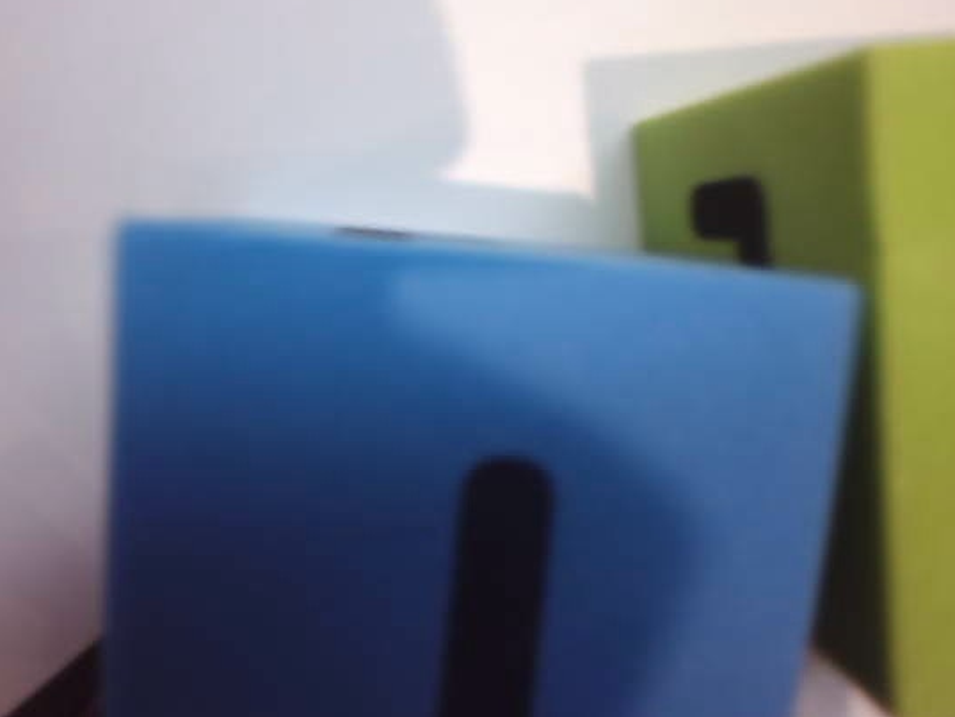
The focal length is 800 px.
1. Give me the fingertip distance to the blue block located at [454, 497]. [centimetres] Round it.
About 5 centimetres
